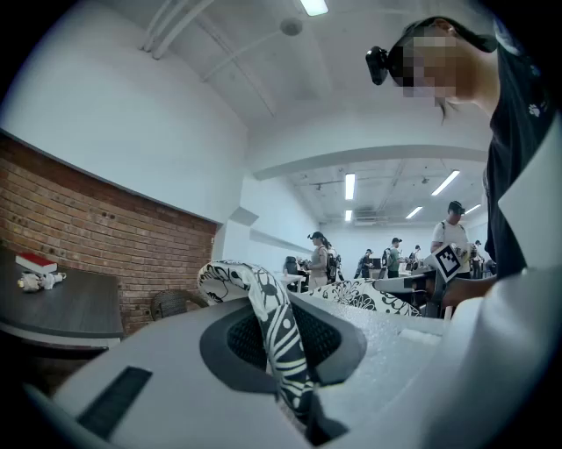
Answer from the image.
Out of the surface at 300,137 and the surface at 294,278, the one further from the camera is the surface at 294,278.
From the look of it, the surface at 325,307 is 0.08 m from the camera.
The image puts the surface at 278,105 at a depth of 1.76 m.
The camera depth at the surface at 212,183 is 1.42 m.
